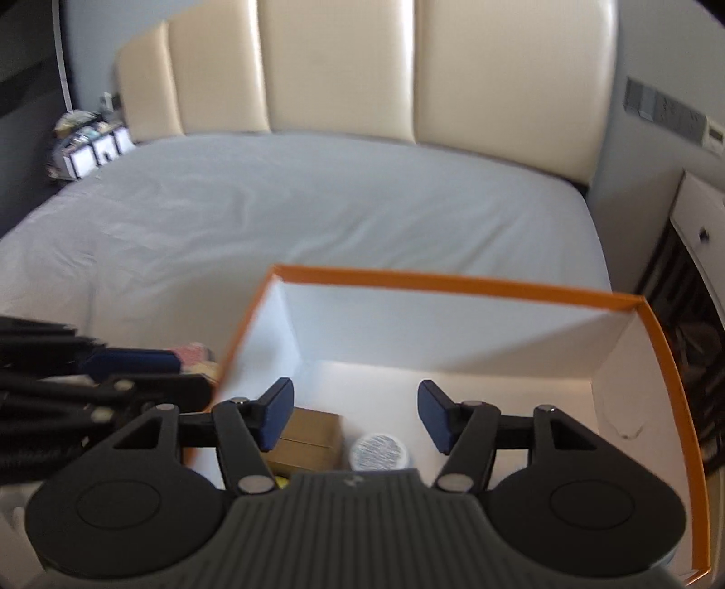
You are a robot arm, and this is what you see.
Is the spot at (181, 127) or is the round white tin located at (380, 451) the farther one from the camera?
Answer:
The spot at (181, 127).
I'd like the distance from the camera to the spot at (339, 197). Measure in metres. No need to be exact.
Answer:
0.59 m.
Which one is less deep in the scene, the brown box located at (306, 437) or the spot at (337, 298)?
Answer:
The brown box located at (306, 437).
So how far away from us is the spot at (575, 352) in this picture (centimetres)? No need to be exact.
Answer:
25 cm.
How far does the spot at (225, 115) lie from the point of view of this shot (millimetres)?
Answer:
1004 mm.
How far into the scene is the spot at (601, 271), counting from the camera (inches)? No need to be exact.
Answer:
16 in.
